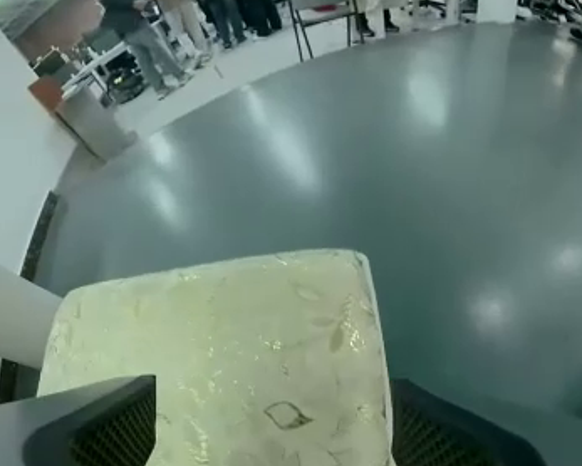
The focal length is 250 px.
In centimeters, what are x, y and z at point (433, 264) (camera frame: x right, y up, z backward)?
(34.5, -6.9, -57.4)

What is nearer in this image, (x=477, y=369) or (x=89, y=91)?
(x=477, y=369)

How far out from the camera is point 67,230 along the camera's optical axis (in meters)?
1.063

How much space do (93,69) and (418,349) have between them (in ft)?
15.198

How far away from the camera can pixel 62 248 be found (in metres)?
0.984

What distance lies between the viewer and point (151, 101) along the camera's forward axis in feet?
8.581

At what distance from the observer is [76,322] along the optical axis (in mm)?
202

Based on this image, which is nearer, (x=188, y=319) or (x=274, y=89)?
(x=188, y=319)

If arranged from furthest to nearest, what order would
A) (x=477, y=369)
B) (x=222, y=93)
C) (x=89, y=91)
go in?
(x=222, y=93), (x=89, y=91), (x=477, y=369)

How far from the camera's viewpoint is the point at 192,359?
15.3 centimetres

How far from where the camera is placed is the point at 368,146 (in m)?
0.844

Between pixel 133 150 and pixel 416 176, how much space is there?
57.34 inches

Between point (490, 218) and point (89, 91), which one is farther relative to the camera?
point (89, 91)

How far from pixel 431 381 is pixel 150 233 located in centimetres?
96.0

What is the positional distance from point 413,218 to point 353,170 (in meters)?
0.250

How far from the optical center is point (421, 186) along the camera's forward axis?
2.311ft

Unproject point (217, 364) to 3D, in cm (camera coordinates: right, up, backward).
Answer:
(-4.8, -8.6, -14.8)

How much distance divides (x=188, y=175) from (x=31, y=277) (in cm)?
102.1

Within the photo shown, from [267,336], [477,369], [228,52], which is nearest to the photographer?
[267,336]

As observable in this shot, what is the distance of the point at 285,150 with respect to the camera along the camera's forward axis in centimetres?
93.0

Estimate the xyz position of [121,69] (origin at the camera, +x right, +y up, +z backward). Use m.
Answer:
(-2.351, 2.425, -2.898)

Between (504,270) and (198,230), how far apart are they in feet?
2.864

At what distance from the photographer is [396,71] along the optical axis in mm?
1115
